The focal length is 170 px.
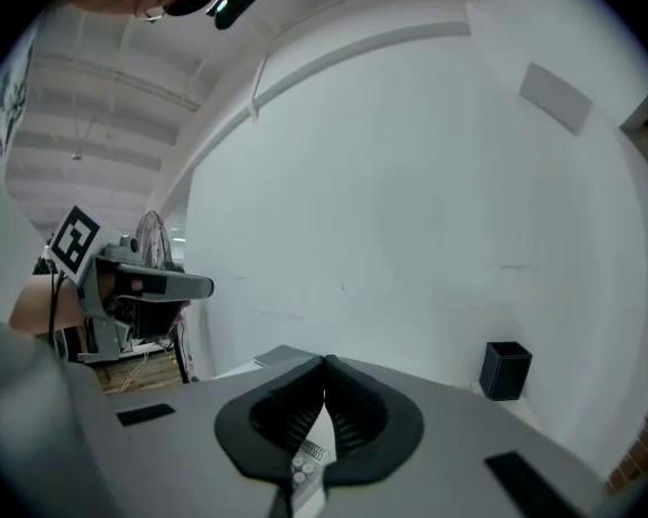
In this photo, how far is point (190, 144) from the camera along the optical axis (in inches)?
70.65

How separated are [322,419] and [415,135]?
874 millimetres

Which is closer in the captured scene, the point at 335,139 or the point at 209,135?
the point at 335,139

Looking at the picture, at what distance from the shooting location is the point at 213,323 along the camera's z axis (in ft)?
3.543

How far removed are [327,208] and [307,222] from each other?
10.2cm

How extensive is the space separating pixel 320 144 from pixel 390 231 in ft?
1.652

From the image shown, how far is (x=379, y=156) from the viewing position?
54.8 cm

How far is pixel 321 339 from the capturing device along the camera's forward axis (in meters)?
0.611

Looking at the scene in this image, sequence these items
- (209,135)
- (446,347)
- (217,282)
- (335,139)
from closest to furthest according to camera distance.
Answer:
(446,347)
(335,139)
(217,282)
(209,135)

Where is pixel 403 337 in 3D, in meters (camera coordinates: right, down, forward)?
(0.241, 0.239, 0.465)

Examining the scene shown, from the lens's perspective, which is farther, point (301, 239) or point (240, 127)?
point (240, 127)

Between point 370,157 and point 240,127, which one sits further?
point 240,127

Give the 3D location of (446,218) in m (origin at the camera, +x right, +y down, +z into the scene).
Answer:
(0.352, -0.120, 0.431)

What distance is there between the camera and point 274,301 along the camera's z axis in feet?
2.465

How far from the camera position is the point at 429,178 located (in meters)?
0.461

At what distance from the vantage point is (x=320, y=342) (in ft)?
2.012

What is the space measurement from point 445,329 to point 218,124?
2170 mm

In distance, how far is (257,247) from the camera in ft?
2.753

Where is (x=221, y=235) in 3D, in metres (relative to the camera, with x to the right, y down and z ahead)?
(-0.696, -0.164, 1.061)

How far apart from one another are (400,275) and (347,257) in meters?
0.186

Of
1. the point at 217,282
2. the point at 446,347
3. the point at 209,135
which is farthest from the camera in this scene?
the point at 209,135

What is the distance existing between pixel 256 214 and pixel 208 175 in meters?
1.001

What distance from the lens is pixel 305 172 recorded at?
714 millimetres
